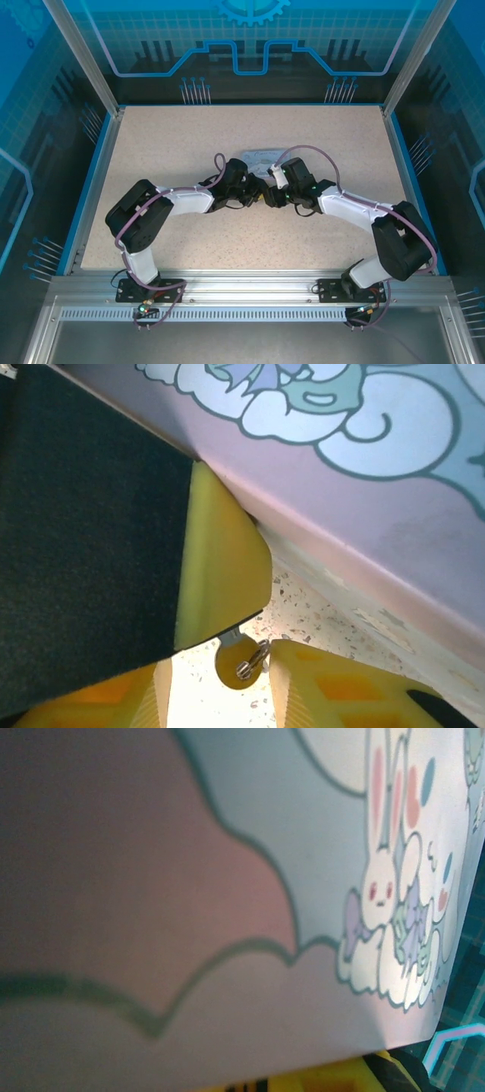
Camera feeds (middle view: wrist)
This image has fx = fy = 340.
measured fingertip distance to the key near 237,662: 6 mm
